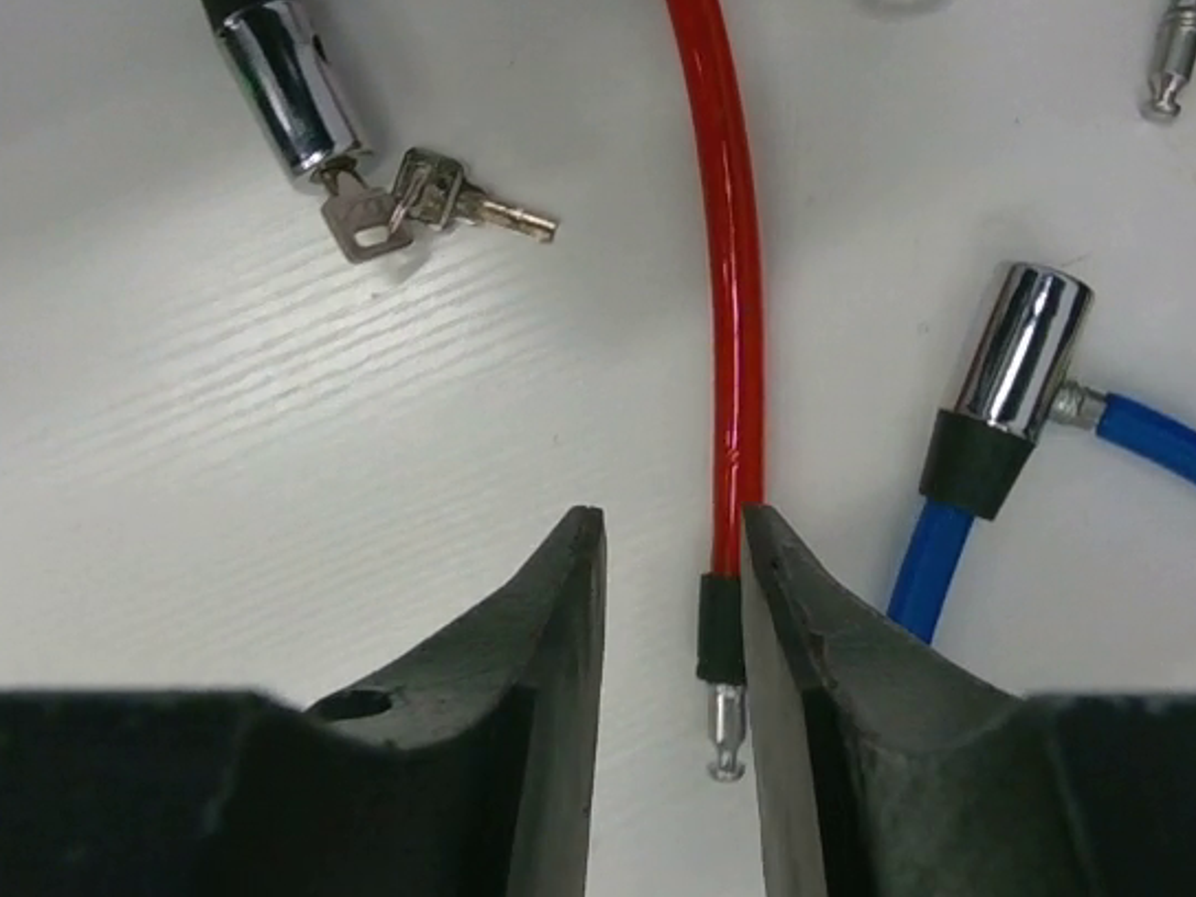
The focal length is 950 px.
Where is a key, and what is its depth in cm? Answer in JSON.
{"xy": [438, 198], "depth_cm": 23.1}
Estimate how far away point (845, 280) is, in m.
0.240
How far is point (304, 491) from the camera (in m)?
0.232
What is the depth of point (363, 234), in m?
0.230
